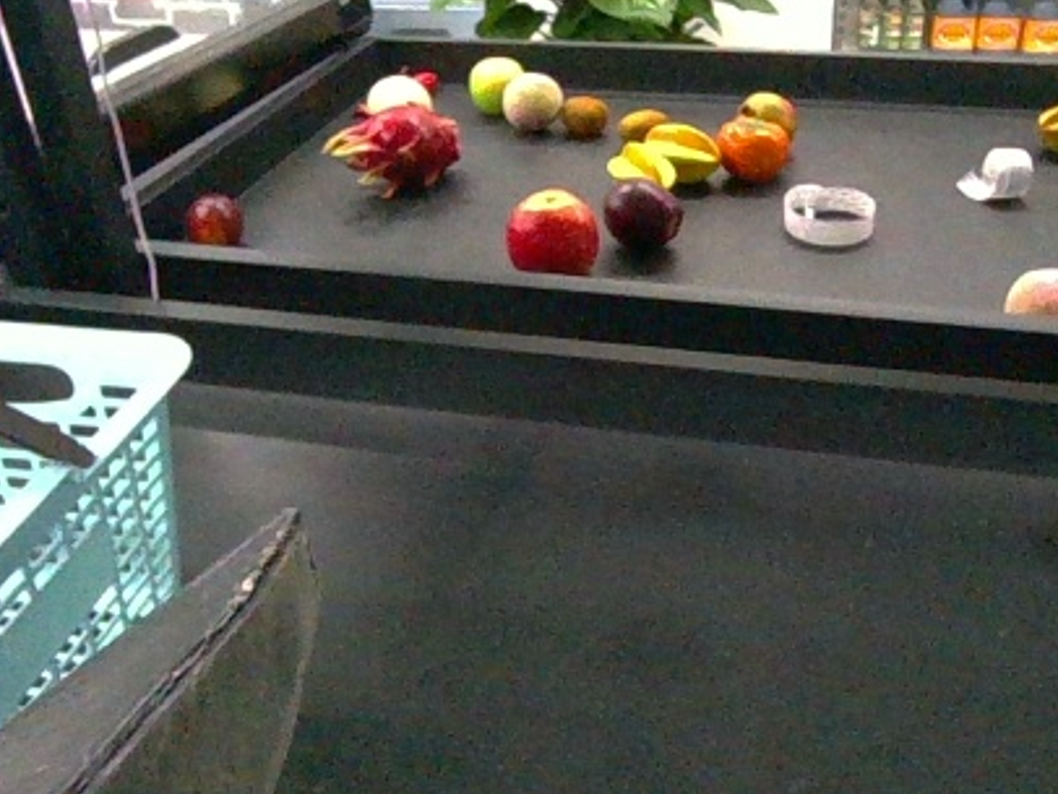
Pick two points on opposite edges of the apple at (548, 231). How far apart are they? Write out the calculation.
Real span ~ 9.4 cm
Edges: (506, 231), (598, 231)
Apparent span = 598 - 506 = 92 px
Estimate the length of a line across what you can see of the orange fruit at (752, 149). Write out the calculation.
Real span ~ 8.7 cm
Edges: (721, 133), (783, 165)
Apparent span = sqrt((783 - 721)**2 + (165 - 133)**2) = 70 px
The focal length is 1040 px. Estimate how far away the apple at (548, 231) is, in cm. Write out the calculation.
Distance from the camera = focal length * real span / apparent span = 1040 * 9.4 / 92 = 106.3 cm
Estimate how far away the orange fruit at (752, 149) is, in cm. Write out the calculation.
Distance from the camera = focal length * real span / apparent span = 1040 * 8.7 / 70 = 129.3 cm
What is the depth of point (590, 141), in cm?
140.9
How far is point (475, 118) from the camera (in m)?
1.50
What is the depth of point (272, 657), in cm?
8.9
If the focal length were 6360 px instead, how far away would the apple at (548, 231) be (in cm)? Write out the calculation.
Distance from the camera = focal length * real span / apparent span = 6360 * 9.4 / 92 = 649.8 cm
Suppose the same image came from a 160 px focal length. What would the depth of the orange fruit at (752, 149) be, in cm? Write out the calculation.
Distance from the camera = focal length * real span / apparent span = 160 * 8.7 / 70 = 19.9 cm
